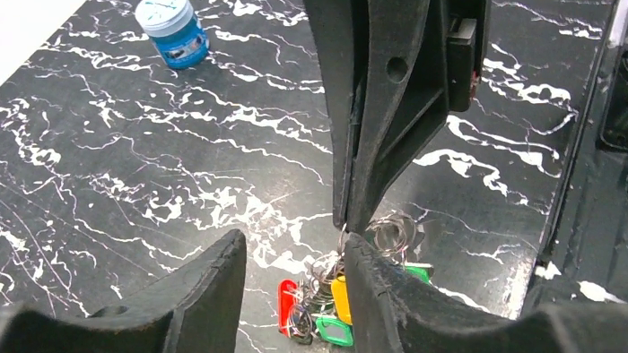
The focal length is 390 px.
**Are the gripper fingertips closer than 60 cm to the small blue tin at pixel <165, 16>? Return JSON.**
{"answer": true}

